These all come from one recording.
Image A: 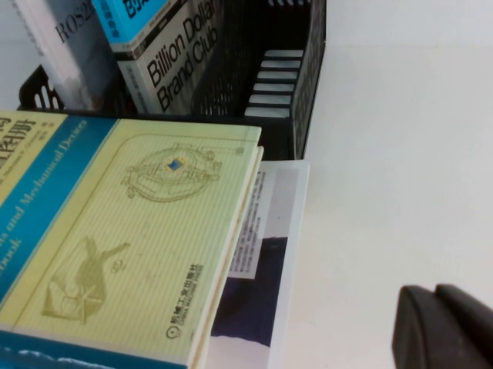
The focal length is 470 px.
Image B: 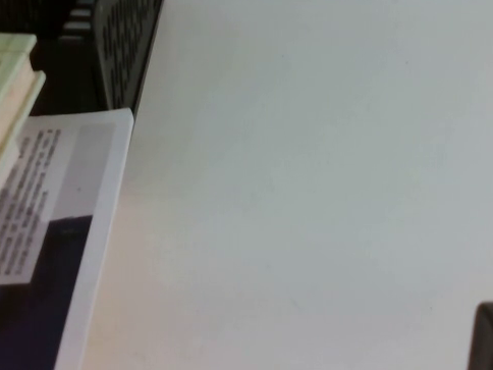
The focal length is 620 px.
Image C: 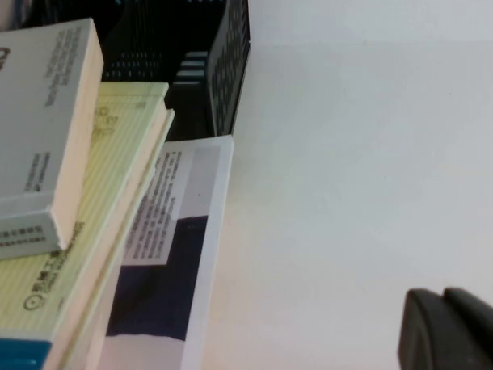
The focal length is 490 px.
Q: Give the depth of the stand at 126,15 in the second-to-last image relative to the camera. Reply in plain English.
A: Around 0.409 m.
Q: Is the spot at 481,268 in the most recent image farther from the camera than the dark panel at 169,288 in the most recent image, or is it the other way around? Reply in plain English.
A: The spot at 481,268 in the most recent image is farther.
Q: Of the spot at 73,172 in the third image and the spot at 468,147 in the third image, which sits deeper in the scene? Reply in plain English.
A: The spot at 468,147 in the third image is farther.
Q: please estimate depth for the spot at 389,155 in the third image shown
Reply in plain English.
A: It's roughly 0.423 m from the lens.
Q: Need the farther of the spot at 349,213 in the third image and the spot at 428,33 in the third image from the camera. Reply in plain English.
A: The spot at 428,33 in the third image.
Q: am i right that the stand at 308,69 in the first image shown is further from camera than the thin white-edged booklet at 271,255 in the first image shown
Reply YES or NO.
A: YES
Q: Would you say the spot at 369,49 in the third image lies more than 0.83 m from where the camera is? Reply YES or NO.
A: NO
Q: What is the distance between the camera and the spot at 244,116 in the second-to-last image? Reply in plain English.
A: That's 0.442 m.
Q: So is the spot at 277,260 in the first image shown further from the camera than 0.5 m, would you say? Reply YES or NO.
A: NO
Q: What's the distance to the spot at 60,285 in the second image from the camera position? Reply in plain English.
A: Roughly 0.264 m from the viewpoint.
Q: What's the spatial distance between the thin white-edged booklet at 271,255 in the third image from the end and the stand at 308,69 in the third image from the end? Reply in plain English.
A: The distance is about 0.205 m.
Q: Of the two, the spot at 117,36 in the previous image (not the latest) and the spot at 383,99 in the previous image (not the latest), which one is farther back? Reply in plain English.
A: The spot at 383,99 in the previous image (not the latest), it's more distant.
